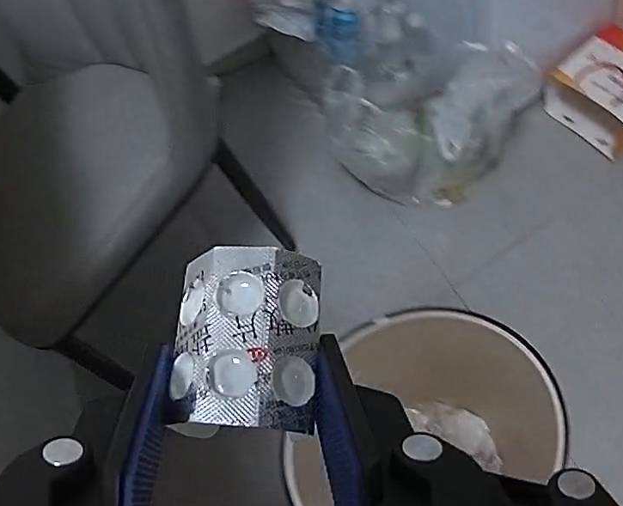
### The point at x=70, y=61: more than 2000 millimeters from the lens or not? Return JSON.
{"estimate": false}

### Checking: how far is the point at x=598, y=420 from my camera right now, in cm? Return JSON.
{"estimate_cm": 74}

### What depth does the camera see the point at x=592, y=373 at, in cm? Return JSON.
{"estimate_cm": 78}

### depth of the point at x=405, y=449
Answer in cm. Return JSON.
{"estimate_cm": 8}

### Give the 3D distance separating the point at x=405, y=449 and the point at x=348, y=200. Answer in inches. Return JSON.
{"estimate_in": 39}

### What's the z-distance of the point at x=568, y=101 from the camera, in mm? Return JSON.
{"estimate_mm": 992}

